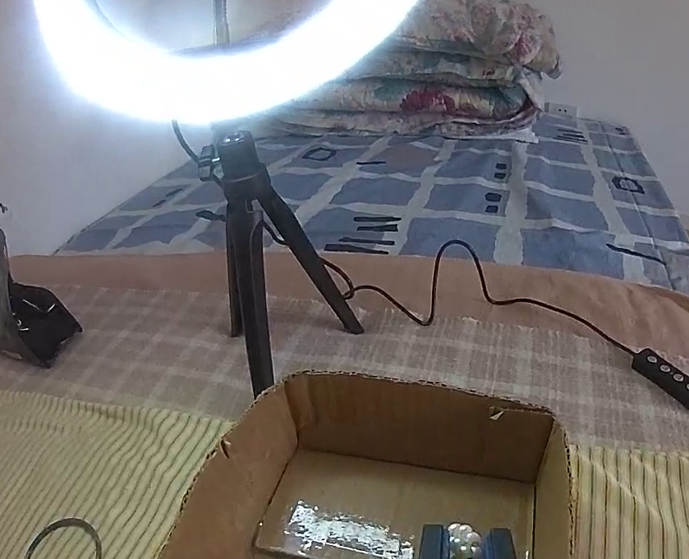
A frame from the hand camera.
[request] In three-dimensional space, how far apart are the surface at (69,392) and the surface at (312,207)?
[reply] 438 mm.
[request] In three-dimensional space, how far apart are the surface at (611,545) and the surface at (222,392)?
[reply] 303 mm.
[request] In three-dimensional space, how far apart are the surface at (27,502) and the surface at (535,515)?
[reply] 366 mm.
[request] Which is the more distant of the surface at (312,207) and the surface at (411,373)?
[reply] The surface at (312,207).
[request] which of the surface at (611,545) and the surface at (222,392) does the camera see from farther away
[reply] The surface at (222,392).
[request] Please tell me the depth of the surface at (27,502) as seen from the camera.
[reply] 307 mm.
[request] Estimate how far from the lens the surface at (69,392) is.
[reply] 415 mm.
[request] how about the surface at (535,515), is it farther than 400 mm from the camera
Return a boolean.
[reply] False
